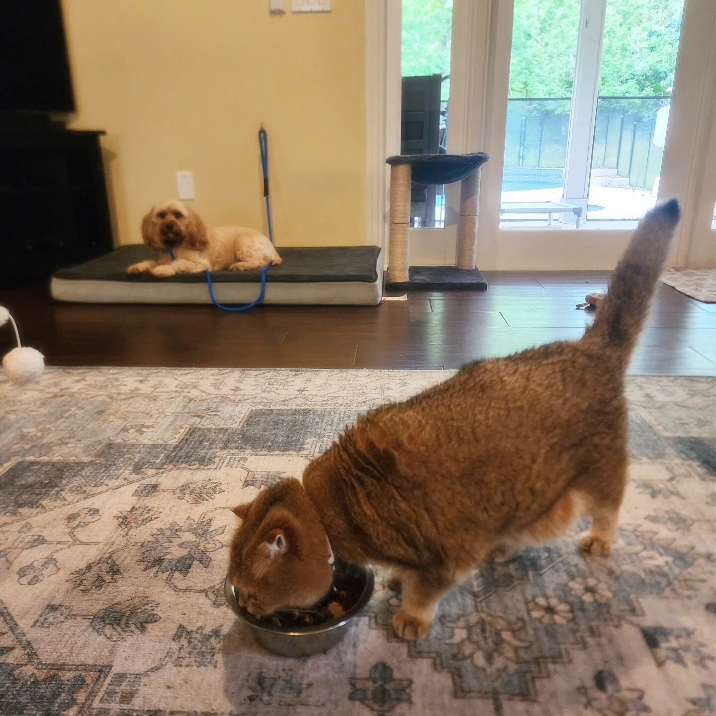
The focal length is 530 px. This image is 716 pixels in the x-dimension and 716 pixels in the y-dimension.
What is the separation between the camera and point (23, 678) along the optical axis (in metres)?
0.89

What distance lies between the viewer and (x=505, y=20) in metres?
3.26

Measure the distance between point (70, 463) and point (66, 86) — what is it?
3110 millimetres

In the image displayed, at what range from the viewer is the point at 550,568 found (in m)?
1.11

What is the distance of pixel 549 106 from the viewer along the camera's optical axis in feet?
11.3

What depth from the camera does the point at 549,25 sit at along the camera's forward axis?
3.29 m

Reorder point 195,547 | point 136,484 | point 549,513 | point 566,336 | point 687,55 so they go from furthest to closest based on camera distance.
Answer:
point 687,55
point 566,336
point 136,484
point 195,547
point 549,513

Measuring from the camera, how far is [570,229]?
367 cm

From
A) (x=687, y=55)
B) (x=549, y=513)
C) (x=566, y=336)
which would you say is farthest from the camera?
(x=687, y=55)

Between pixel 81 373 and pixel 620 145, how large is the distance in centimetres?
352

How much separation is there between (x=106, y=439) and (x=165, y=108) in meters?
2.76

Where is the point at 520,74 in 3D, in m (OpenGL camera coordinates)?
(1.04, 1.82, -3.39)

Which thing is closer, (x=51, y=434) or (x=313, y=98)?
(x=51, y=434)

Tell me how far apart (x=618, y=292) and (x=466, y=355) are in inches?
47.6

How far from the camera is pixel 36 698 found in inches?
33.8

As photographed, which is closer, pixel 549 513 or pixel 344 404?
pixel 549 513

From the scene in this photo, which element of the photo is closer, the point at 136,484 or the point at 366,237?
the point at 136,484

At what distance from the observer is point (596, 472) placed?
38.9 inches

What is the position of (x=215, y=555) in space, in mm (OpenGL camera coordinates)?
(-313, -432, -1156)

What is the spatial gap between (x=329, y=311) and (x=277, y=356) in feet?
2.30

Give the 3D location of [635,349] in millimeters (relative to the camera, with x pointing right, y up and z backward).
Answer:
(563, 18, -1074)

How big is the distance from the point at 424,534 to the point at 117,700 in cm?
56

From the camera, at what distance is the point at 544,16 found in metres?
3.27
